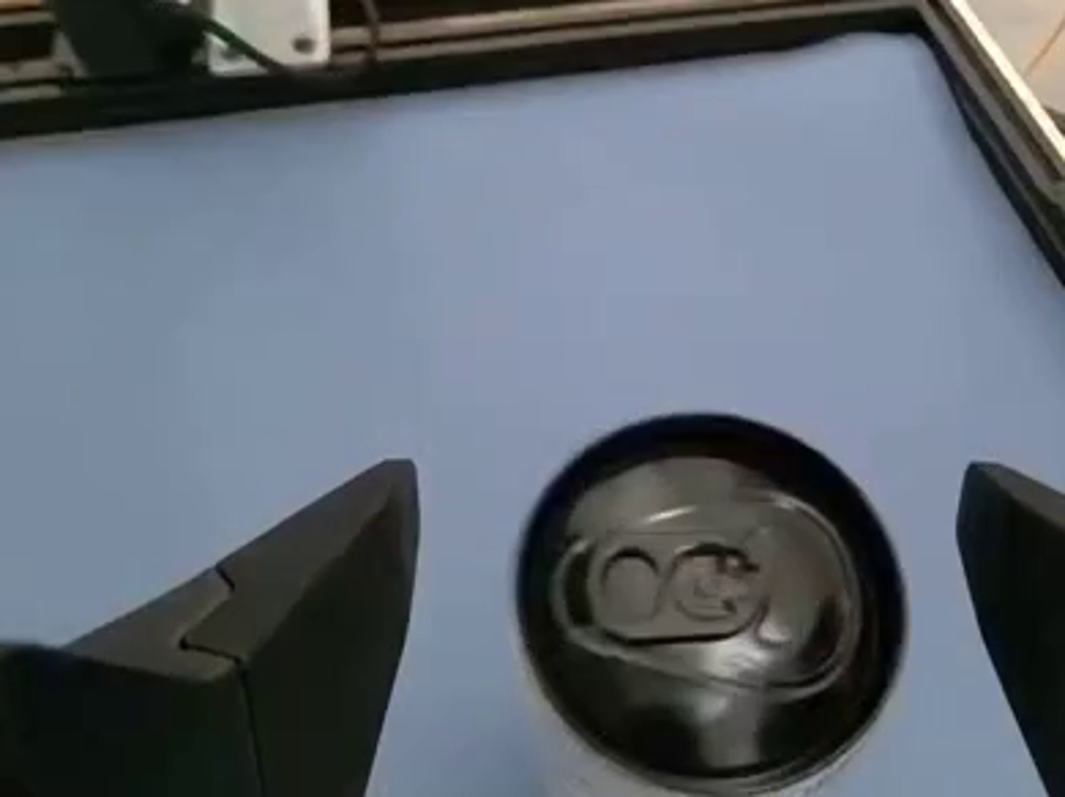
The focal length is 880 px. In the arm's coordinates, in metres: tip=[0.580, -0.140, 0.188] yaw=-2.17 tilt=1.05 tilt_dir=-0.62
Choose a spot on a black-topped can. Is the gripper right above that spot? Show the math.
Black-topped can: pixel (705, 566)
Where the gripper would land: (682, 587)
Gap right in the image: about 0.003 m
Gap up in the image: about 0.003 m
Image right, in the arm's axes = (cos(yaw), sin(yaw)) = (cos(-2.17), sin(-2.17)) = (-0.564, -0.826)
Image up, in the arm's axes = (-sin(yaw), cos(yaw)) = (0.826, -0.564)
Move = gap right * image right + gap up * image up = 0.003 * (-0.564, -0.826) + 0.003 * (0.826, -0.564) = (0.001, -0.004) m
Target = tip + move = (0.580, -0.140) + (0.001, -0.004) = (0.581, -0.144) m
Distance to move = sqrt(0.001^2 + (-0.004)^2) = 0.004 m
Lined up (within 0.02 m)? 0.004 < 0.02, so yes
